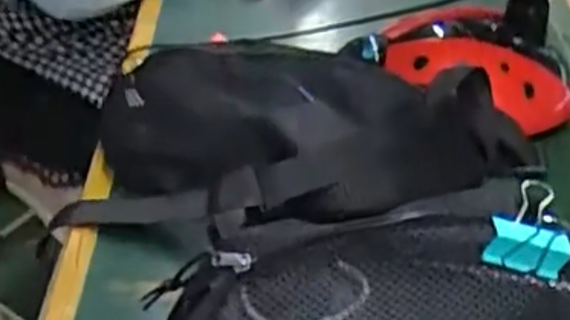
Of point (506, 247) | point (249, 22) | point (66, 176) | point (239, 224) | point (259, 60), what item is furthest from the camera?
point (66, 176)

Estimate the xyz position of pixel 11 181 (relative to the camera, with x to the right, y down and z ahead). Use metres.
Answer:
(-0.364, 0.028, 1.118)

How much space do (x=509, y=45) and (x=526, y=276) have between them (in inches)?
10.87

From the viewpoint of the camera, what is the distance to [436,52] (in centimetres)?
64.0

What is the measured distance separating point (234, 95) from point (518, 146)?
0.697 ft

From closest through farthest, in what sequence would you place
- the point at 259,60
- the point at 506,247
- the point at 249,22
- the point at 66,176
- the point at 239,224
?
1. the point at 506,247
2. the point at 239,224
3. the point at 259,60
4. the point at 249,22
5. the point at 66,176

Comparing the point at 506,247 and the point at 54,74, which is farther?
the point at 54,74

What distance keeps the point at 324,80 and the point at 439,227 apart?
0.158 meters

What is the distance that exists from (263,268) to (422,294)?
8.5 cm

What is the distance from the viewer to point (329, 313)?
17.68 inches

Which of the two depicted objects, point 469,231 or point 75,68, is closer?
point 469,231

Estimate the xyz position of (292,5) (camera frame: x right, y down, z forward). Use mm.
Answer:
(8, -164, 904)

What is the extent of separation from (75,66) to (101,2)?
0.407 feet

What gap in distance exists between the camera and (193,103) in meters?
0.659

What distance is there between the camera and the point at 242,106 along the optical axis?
2.054 feet

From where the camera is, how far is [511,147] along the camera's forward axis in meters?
0.620

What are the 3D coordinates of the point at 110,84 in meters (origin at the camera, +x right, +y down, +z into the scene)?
(-0.193, -0.083, 0.934)

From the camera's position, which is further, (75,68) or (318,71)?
(75,68)

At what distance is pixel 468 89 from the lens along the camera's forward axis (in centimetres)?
58.3

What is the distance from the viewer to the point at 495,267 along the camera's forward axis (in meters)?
0.444

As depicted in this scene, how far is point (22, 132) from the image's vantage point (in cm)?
102.7

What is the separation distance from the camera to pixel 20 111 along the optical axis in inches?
39.39

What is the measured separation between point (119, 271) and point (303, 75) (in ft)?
0.577
